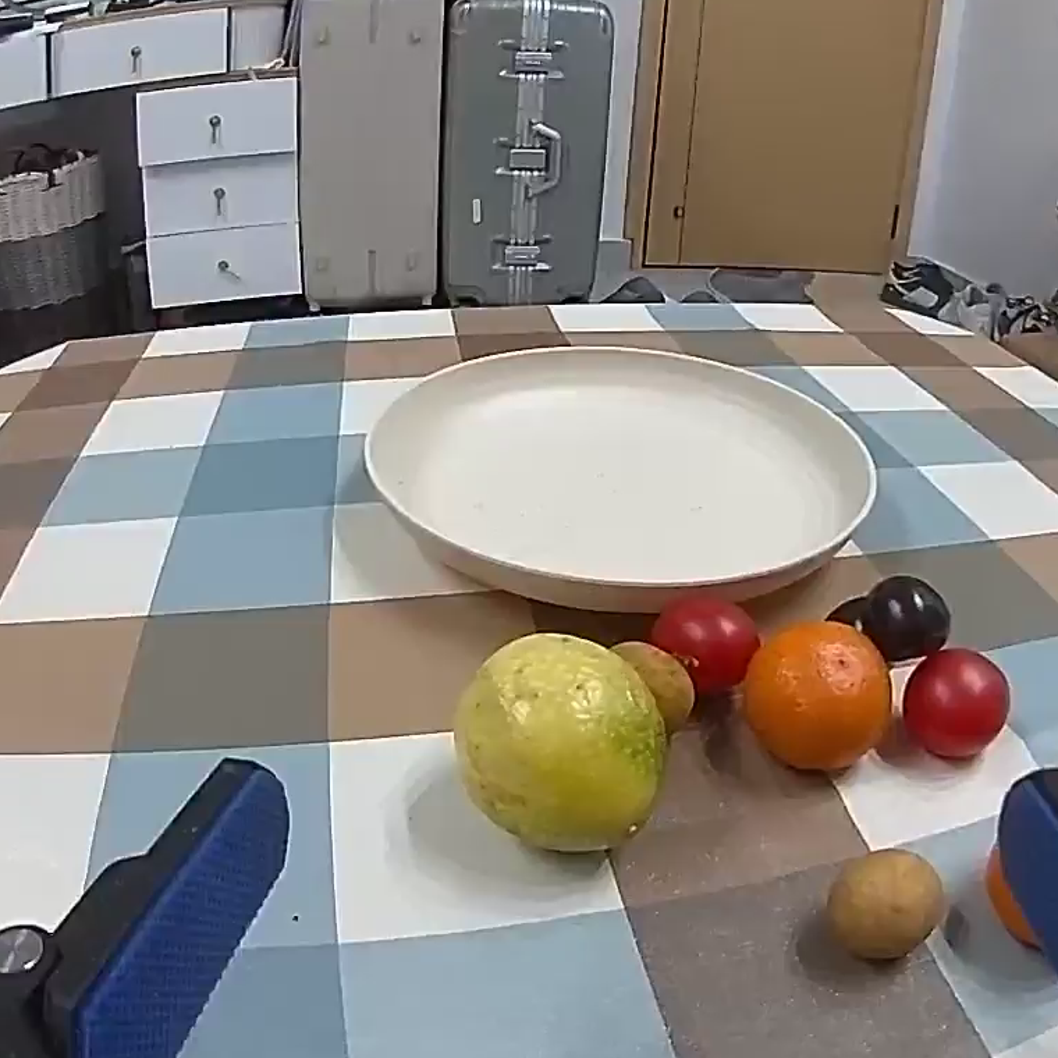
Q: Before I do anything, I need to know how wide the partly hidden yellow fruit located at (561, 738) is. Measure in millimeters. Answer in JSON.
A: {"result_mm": 54}
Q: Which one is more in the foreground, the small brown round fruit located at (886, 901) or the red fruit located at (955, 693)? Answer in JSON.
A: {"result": "small brown round fruit"}
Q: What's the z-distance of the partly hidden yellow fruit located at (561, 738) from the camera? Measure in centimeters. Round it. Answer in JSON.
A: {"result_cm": 20}
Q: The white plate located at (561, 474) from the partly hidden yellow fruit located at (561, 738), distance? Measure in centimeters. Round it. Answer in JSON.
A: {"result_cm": 22}
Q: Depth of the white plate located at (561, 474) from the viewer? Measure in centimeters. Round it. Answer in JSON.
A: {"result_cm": 40}
